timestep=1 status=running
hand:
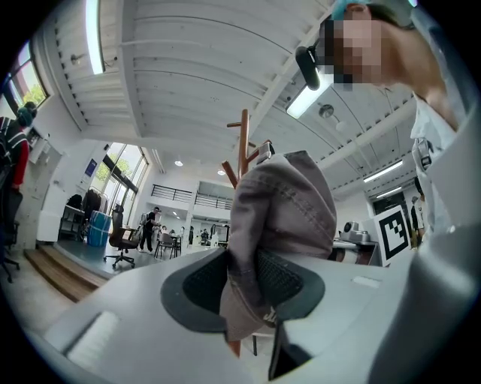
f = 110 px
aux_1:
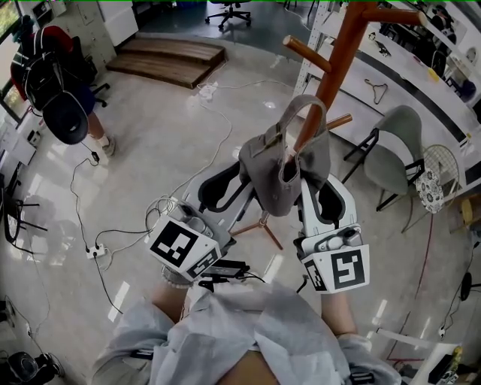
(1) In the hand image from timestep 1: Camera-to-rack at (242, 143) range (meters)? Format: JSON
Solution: {"answer_m": 0.37}
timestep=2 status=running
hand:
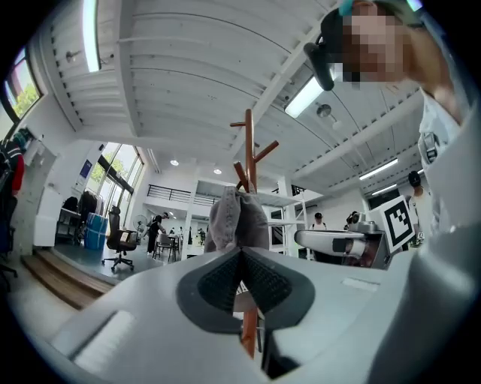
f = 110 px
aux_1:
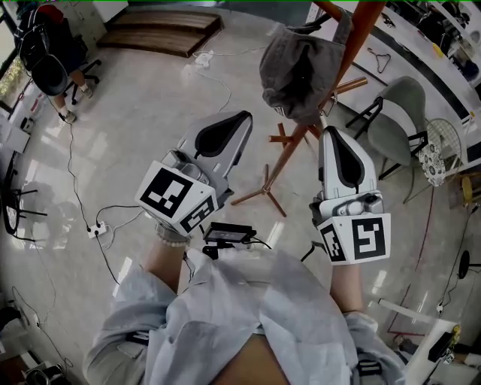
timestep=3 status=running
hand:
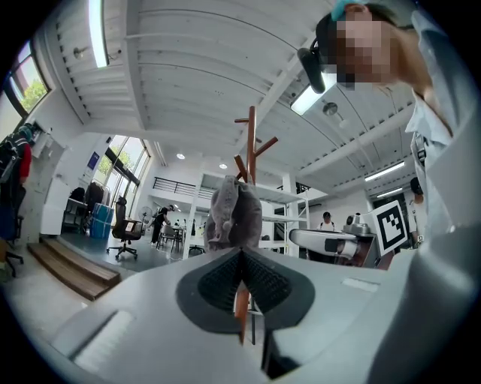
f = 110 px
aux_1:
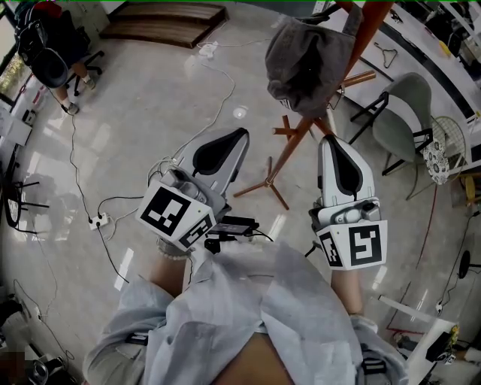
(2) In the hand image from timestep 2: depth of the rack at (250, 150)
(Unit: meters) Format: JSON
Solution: {"answer_m": 0.35}
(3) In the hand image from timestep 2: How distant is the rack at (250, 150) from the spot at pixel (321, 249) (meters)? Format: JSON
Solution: {"answer_m": 0.32}
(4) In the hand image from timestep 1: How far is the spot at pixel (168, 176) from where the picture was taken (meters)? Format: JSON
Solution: {"answer_m": 6.07}
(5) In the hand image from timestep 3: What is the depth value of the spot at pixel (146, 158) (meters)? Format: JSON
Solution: {"answer_m": 4.55}
